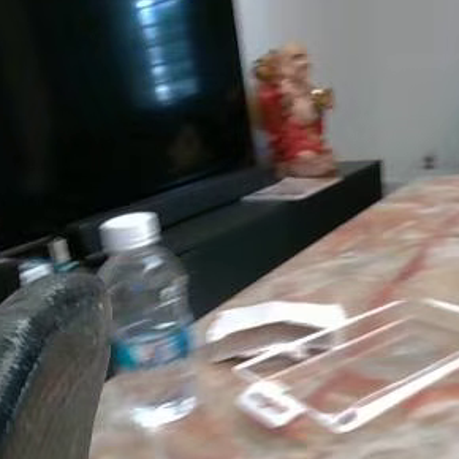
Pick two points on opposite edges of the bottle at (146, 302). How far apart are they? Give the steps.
Real size ≈ 13.4 cm
Edges: (133, 212), (165, 422)
Size in pixels = √((165 - 133)² + (422 - 212)²) = 212 px
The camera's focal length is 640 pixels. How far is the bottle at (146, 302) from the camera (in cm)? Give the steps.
Depth = focal length · real size / size in pixels = 640 · 13.4 / 212 = 40.5 cm
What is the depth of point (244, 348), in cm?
48.6
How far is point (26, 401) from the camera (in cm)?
6.5
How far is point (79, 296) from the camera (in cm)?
8.5
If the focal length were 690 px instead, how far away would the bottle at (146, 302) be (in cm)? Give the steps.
Depth = focal length · real size / size in pixels = 690 · 13.4 / 212 = 43.6 cm
